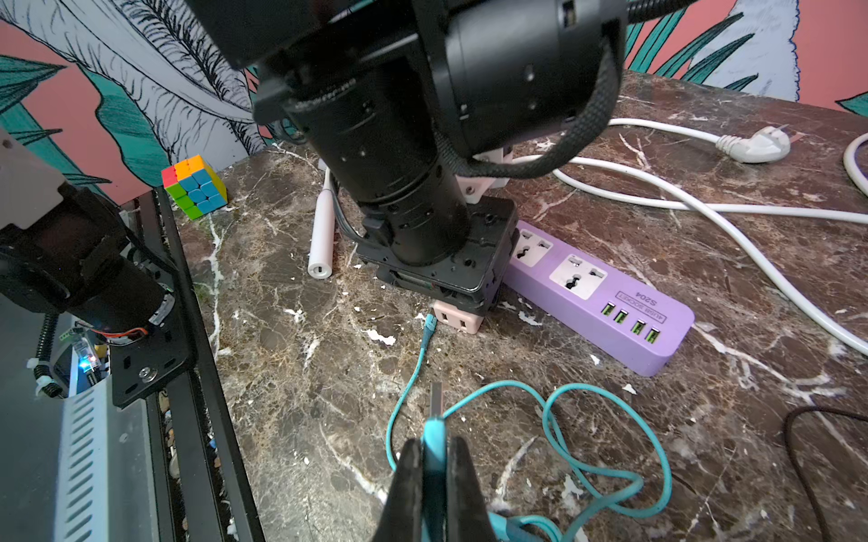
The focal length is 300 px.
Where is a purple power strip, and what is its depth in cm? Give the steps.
Position in the image: (613, 309)
Endpoints: (575, 330), (609, 265)
Apparent size = √((609 - 575)² + (330 - 265)²) = 73 px
True size ≈ 5.7 cm
Distance = focal length × true size / apparent size = 300 × 5.7 / 73 = 23.4 cm
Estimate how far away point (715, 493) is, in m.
0.181
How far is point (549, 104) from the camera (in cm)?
10.2
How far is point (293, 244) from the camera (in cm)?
38.1
